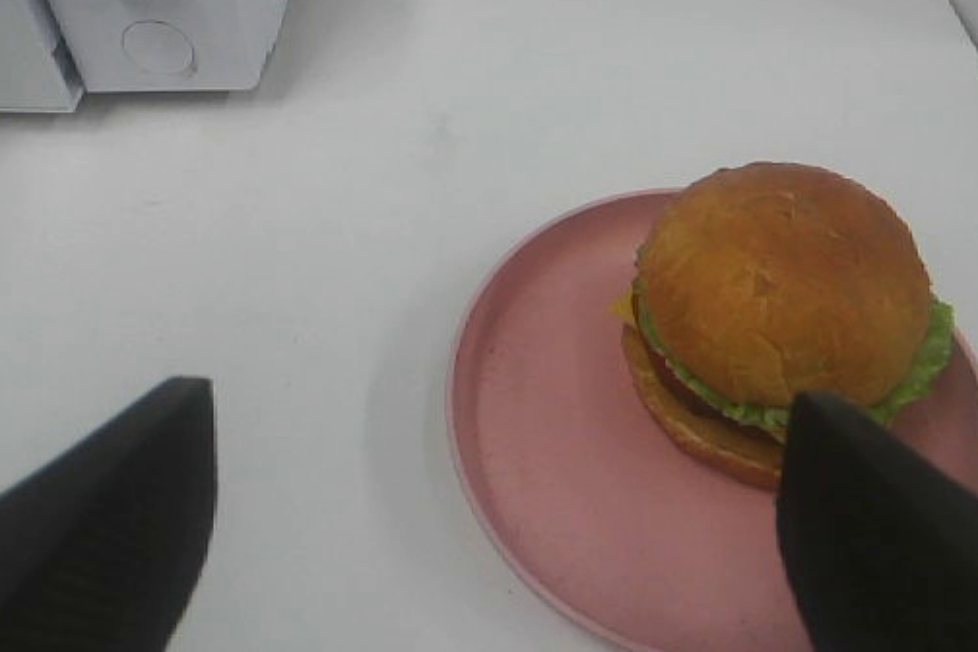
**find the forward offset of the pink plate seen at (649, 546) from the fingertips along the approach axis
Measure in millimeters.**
About 184mm

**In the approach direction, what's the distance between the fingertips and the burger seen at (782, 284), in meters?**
About 0.189m

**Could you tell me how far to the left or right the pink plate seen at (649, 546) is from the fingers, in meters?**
Right 0.055m

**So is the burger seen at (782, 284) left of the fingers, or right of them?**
Right

